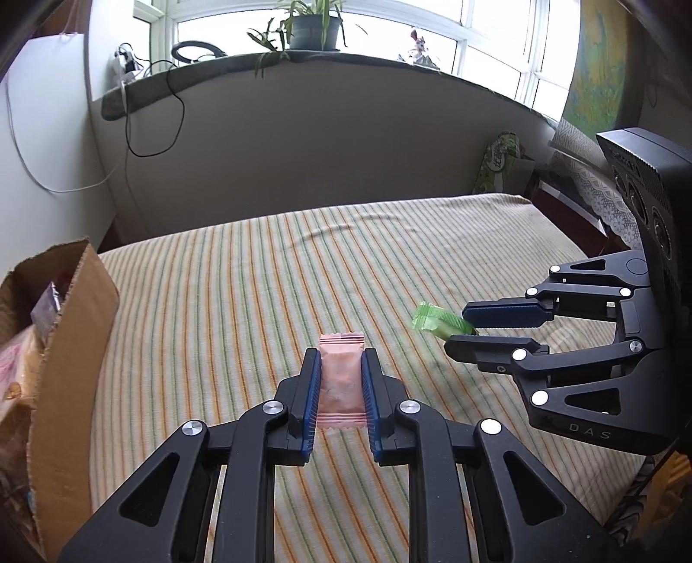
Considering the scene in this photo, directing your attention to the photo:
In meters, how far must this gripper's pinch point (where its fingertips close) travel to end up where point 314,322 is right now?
0.055

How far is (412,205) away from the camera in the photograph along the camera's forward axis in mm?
301

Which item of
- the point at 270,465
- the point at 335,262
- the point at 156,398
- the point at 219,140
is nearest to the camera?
the point at 270,465

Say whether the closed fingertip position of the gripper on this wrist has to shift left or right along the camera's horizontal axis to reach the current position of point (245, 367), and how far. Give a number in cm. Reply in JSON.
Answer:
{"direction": "left", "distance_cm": 6.0}

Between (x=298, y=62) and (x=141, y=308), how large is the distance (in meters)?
0.560

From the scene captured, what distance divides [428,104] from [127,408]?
0.815 meters

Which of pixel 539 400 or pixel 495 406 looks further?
pixel 495 406

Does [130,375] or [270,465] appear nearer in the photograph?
[270,465]

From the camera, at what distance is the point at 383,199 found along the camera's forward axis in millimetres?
751

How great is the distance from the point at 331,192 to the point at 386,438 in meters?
0.677

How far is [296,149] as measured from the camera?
0.564m

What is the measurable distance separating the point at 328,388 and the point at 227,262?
0.151 meters

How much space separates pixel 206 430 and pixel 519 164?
38.65 inches

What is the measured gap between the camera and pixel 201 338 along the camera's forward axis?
0.163 m

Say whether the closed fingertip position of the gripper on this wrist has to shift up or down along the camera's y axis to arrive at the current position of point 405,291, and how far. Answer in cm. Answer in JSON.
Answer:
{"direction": "up", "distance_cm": 3.2}

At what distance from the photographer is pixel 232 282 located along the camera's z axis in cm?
19.9

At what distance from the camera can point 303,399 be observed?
8.3 cm

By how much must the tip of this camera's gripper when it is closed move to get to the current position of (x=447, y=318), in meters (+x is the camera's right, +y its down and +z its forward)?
(0.065, -0.016, 0.021)

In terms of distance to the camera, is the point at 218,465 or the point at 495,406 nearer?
the point at 218,465

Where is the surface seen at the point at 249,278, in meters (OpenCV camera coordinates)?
(-0.073, -0.008, 0.204)

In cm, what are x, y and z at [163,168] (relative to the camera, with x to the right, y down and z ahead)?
(-41.0, -27.5, 46.9)

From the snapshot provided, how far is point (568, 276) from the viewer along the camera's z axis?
119 mm

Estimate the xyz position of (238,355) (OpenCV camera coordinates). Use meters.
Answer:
(-0.066, 0.043, 0.159)

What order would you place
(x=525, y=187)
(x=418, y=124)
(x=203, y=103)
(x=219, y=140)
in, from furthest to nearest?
(x=525, y=187), (x=418, y=124), (x=219, y=140), (x=203, y=103)

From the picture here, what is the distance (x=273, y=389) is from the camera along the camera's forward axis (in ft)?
0.481

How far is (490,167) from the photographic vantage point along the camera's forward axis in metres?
0.717

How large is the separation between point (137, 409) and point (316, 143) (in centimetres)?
61.9
